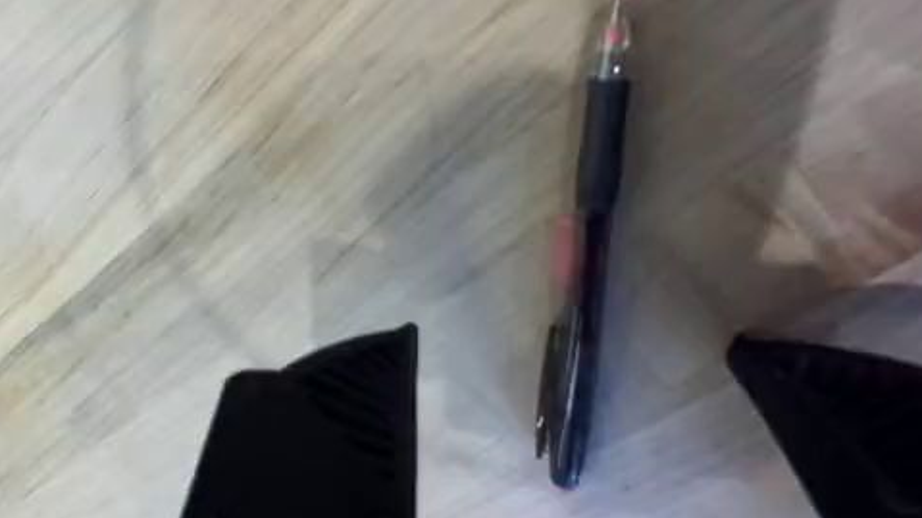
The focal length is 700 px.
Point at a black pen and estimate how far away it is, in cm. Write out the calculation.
Pixel: (572, 343)
Opposite edges: (553, 480), (626, 17)
Apparent size = √((626 - 553)² + (480 - 17)²) = 469 px
True size ≈ 13.9 cm
Distance = focal length × true size / apparent size = 700 × 13.9 / 469 = 20.7 cm
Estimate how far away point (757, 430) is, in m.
0.217
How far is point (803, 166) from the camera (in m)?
0.185
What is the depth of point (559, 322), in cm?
21.0
